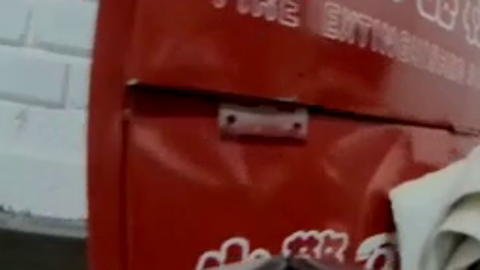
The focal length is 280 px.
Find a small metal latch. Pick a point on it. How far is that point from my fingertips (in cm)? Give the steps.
Where the fingertips would meet: at (292, 250), depth ≈ 11.0 cm
Small metal latch: at (259, 124), depth ≈ 13.3 cm
Forward = object depth - fingertip depth = 13.3 - 11.0 = 2.3 cm
Right of the fingertips ≈ -1.4 cm
Down from the fingertips ≈ -5.1 cm
Total distance = sqrt(forward^2 + right^2 + down^2) = sqrt(2.3^2 + (-1.4)^2 + (-5.1)^2) = 5.8 cm
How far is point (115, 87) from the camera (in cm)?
10.7
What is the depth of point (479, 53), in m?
0.202
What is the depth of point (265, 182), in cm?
13.9
